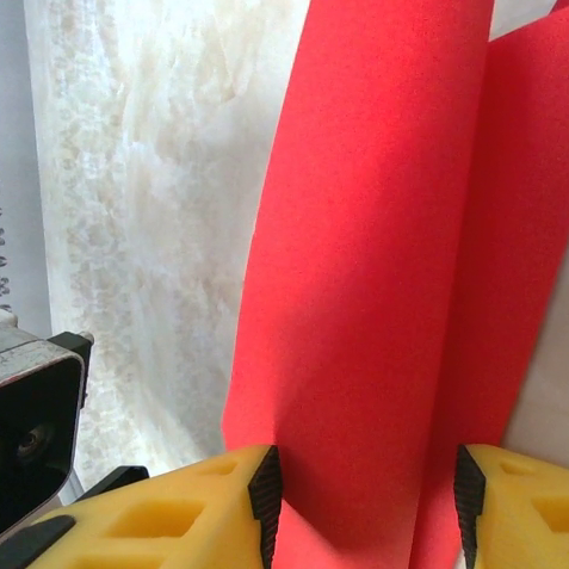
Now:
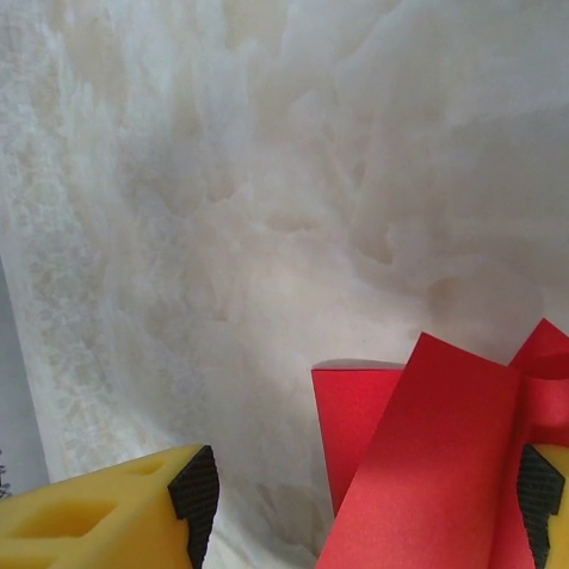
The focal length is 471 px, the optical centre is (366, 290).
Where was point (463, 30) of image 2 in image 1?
out of view
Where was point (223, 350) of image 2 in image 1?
[227, 134]
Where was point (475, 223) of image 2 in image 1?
out of view
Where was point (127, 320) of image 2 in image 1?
[140, 150]
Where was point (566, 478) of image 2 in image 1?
on the gripper
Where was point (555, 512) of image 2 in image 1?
on the gripper
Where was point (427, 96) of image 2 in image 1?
out of view
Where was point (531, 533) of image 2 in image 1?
on the gripper
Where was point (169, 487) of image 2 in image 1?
on the gripper
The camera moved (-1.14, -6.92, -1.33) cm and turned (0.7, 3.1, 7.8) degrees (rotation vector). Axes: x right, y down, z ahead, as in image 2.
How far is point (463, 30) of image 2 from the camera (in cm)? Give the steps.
Same point in image 1: out of view, so can't triangulate
Estimated depth ≈ 8.8 cm
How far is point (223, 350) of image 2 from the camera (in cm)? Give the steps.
Same point in image 1: (227, 134)
Lens distortion: small
Without the rotation = (227, 134) rotated by (-0.7, -3.1, -7.8) degrees = (180, 160)
Disparity in y = 160 - 350 = -190 px
Pixels from centre = 160 - 290 = -130 px
Depth = (focal length · move down - pixels from centre · move ahead) / disparity = (471 · (-6.92) - (-130) · (-1.33)) / (-190) = (-3259.32 - 172.9) / (-190) = -3432.22 / (-190) = 18.1 cm
